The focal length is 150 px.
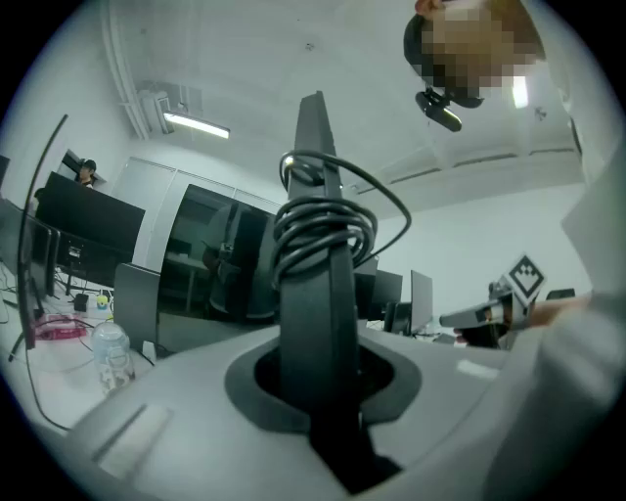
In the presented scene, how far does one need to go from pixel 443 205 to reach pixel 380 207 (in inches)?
57.15

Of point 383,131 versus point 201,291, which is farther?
point 383,131

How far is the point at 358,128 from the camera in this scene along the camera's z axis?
2063mm

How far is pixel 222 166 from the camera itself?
7.725 ft

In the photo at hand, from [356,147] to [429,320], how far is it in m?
2.968

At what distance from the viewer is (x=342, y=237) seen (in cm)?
8.8

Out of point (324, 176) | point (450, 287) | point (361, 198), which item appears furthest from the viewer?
point (361, 198)

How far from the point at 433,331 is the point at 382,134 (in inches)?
115.16

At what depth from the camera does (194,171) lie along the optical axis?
2083 millimetres

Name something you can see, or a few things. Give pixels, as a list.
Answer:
- coiled cable [322,230]

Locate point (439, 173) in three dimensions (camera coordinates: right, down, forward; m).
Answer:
(2.401, -1.486, 2.172)

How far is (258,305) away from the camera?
11.89 inches

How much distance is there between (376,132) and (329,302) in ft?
9.985

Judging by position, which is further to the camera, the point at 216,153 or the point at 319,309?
the point at 216,153

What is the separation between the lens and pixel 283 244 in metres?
0.094

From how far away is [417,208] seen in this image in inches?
97.09

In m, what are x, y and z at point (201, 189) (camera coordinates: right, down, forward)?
(-0.234, -0.123, 0.242)

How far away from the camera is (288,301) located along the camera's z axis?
0.281 ft
